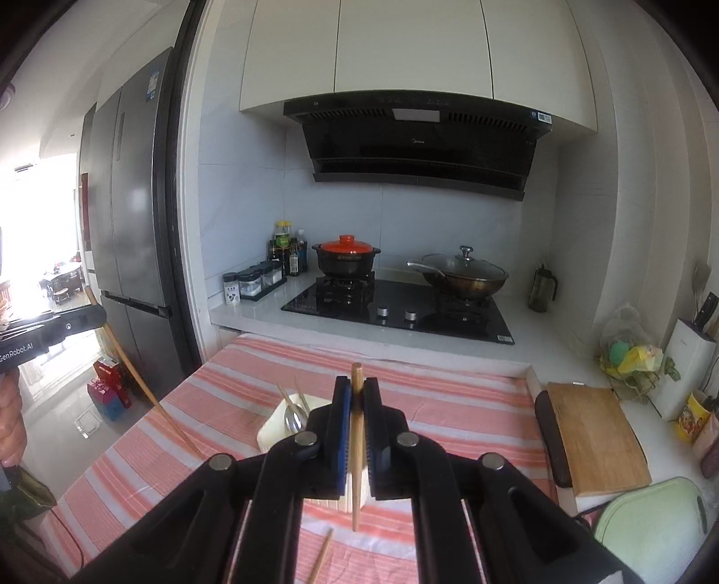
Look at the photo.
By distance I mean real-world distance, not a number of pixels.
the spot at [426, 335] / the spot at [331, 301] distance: 0.359 meters
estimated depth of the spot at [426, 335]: 0.771 meters
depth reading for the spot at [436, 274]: 0.819 meters
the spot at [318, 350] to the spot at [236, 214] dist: 0.609 meters
